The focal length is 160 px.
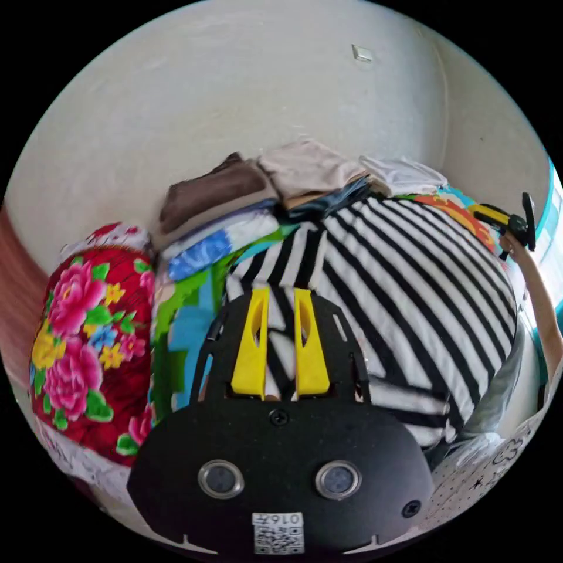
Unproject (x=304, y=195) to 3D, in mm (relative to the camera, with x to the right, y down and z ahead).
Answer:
(69, -292, 481)

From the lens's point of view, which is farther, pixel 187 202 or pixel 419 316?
pixel 187 202

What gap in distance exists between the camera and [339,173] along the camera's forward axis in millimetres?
450

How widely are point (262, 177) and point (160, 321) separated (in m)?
0.574

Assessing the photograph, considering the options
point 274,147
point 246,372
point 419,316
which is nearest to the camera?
point 246,372

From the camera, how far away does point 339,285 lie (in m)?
0.379

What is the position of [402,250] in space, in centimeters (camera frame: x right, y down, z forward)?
(33.0, -10.2, 38.2)

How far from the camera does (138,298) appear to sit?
1.381ft

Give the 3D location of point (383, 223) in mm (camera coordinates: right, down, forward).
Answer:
(328, -206, 461)

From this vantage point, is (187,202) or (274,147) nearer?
(187,202)

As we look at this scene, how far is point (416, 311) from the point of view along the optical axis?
0.285m

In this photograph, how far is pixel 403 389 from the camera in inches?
8.70

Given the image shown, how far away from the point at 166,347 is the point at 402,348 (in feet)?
1.912

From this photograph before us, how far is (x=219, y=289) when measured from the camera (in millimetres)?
470

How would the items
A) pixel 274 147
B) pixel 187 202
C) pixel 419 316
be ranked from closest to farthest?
pixel 419 316 → pixel 187 202 → pixel 274 147

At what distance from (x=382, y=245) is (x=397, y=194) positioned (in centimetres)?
33.5

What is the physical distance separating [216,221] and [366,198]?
0.558 meters

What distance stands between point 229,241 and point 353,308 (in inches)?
16.21

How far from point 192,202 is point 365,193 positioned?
2.042ft

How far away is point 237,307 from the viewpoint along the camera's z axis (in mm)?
99

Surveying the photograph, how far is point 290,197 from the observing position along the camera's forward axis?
483 millimetres

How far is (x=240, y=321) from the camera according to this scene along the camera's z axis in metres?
0.090
